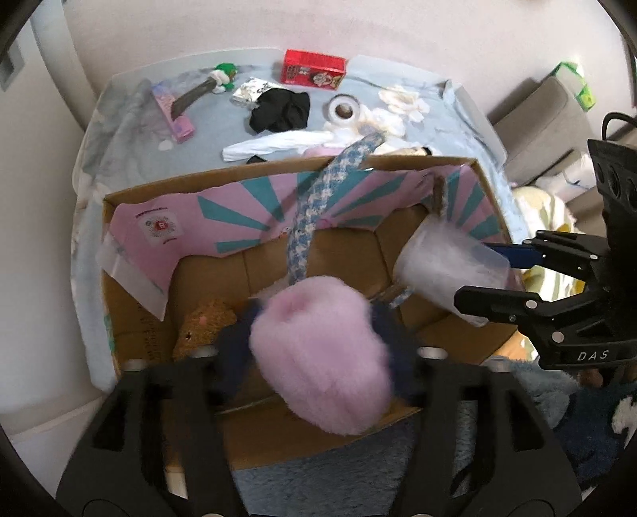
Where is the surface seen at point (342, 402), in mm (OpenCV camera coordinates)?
(10, 51, 78)

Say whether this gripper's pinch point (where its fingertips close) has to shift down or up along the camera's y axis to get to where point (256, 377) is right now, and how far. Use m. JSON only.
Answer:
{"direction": "down", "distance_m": 0.073}

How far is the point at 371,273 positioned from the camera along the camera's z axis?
25.5 cm

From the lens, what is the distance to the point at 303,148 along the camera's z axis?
0.28 metres

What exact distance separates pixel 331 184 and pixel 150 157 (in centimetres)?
23.0

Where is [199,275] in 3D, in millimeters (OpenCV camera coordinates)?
(-110, 13, 210)

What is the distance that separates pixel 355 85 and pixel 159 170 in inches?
13.18

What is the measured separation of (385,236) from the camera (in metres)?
0.27

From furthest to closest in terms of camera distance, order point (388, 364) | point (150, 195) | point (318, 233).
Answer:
1. point (318, 233)
2. point (150, 195)
3. point (388, 364)

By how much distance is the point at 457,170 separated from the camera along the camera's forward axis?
212 millimetres

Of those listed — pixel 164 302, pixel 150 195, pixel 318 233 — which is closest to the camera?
pixel 150 195

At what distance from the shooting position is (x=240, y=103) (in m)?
0.27

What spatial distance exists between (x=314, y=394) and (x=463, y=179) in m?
0.25

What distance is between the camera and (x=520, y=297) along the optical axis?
115 mm

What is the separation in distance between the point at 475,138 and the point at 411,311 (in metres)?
0.39

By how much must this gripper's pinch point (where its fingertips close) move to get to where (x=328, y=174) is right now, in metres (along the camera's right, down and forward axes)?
(0.008, -0.091, 0.019)

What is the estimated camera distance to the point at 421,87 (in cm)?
35.6

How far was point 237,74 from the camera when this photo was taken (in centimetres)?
25.0

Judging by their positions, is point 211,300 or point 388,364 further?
point 211,300

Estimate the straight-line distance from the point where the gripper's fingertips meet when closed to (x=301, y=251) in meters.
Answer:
0.06

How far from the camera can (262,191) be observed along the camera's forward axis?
0.531 feet

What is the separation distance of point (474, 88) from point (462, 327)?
1.662ft

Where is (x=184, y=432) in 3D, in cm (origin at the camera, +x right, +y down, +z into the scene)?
(-3.5, 4.5, 4.5)

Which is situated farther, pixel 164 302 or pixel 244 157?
pixel 244 157

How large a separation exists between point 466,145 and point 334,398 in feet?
1.60

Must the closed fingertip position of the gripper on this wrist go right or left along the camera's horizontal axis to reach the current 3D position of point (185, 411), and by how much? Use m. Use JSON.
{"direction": "left", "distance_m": 0.037}
